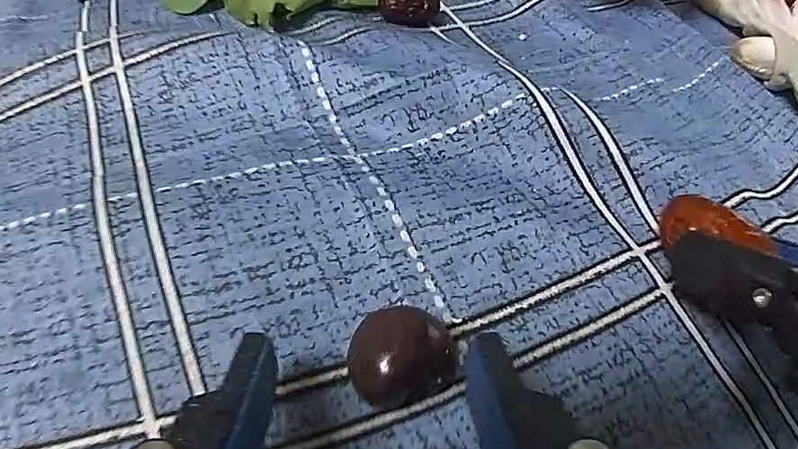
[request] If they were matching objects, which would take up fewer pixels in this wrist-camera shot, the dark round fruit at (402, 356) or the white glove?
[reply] the white glove
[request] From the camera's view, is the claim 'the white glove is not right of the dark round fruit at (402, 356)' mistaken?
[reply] yes
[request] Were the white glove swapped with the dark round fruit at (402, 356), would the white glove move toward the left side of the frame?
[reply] yes
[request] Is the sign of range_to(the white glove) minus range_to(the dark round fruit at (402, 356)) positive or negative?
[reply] positive
